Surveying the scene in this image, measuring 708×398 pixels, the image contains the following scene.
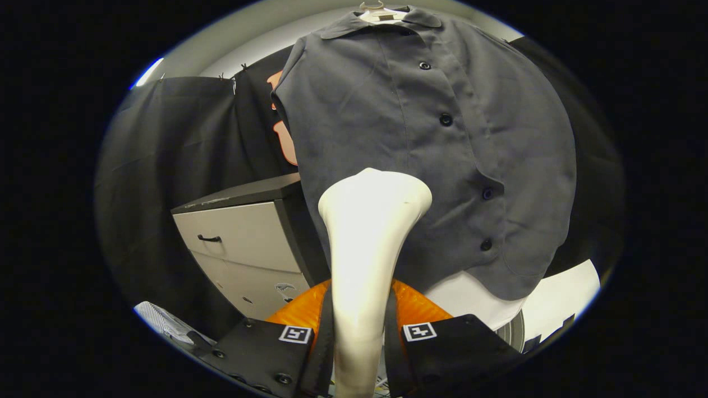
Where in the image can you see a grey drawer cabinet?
(242, 243)

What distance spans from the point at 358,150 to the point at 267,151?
3.376ft

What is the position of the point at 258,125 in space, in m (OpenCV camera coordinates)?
(-0.611, -0.540, 0.974)

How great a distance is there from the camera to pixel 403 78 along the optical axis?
176 mm

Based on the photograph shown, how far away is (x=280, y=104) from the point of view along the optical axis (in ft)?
0.683

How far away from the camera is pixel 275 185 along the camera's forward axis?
28.7 centimetres

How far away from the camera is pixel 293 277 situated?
31.0cm

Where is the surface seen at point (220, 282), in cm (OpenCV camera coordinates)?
(-48.1, 33.4, 46.1)

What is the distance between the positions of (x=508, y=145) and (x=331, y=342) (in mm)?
260

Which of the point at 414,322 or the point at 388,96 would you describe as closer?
the point at 414,322

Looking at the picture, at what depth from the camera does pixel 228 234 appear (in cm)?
31.5

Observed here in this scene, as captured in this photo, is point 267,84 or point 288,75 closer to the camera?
point 288,75

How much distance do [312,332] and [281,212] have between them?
21.9 cm

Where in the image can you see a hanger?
(377, 8)

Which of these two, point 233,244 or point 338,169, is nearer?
point 338,169

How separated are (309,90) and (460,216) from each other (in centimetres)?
27.7

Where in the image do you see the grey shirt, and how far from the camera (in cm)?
(428, 153), 19.0 cm

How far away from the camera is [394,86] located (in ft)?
0.608

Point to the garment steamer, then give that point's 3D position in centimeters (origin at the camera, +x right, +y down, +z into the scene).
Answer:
(368,243), at (0.9, 3.2, 11.3)

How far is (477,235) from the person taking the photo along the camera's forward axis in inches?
7.59

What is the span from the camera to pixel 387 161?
209 mm
